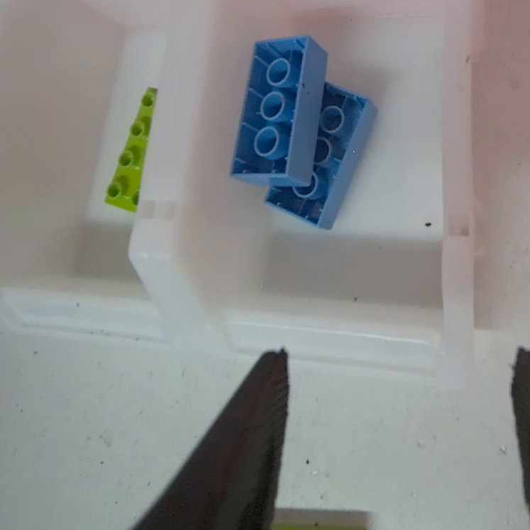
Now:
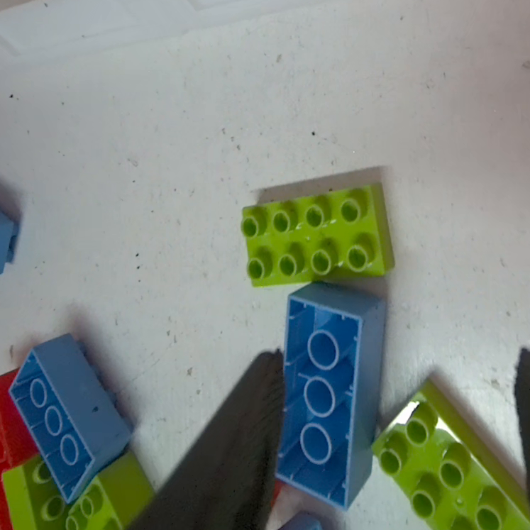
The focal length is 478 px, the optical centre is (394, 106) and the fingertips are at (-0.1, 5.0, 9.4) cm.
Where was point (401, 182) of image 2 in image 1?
out of view
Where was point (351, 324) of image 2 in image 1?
out of view
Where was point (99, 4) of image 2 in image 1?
[133, 314]
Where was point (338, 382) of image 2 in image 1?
out of view
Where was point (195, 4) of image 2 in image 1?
[232, 347]
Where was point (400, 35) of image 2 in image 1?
[401, 392]
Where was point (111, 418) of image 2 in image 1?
out of view
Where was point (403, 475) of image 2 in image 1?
out of view
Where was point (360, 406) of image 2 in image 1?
out of view
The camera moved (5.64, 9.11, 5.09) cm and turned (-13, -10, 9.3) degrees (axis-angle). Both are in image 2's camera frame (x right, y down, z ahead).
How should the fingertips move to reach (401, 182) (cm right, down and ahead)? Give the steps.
Match in image 1: out of view, so can't triangulate
Depth by eye ≈ 18.5 cm
Right of the camera = (x - centre x) × depth / focal length = (401 - 394) × 18.5 / 478 = 0.3 cm
Down from the camera = (y - centre y) × depth / focal length = (182 - 106) × 18.5 / 478 = 2.9 cm
From the fingertips = (right, down, depth) - fingertips = (0.3, 2.9, 18.5) - (-0.1, 5.0, 9.4) = (0.4, -2.1, 9.1) cm
Is that point where the fingertips would close? no
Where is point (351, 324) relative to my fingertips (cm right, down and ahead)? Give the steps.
Match in image 1: out of view, so can't triangulate
Depth by eye ≈ 17.8 cm
Right of the camera ≈ -1.6 cm
Down from the camera ≈ 7.6 cm
From the fingertips = (right, down, depth) - fingertips = (-1.6, 7.6, 17.8) - (-0.1, 5.0, 9.4) = (-1.5, 2.6, 8.4) cm
Is that point where the fingertips would close? no
